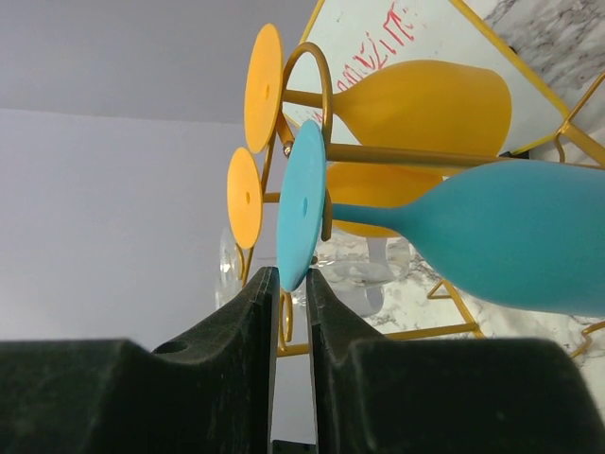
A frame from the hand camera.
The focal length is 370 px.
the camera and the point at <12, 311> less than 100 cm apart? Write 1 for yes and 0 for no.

1

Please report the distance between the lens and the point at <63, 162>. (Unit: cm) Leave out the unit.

78.5

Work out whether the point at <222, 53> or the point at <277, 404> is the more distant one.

point at <277, 404>

